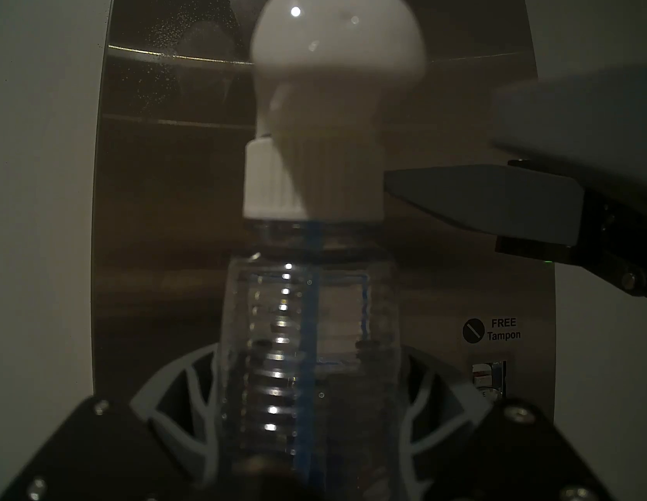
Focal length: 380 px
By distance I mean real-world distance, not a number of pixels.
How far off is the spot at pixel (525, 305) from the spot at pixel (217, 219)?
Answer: 21.2 cm
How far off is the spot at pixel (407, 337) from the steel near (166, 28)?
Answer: 24.5 cm
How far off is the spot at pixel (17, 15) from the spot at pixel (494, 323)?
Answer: 37.5 cm
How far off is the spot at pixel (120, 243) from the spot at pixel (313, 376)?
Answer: 16.4 cm
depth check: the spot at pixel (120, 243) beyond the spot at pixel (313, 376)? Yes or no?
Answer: yes
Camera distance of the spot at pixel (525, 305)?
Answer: 25.4 cm
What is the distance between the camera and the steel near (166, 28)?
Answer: 21.2 cm
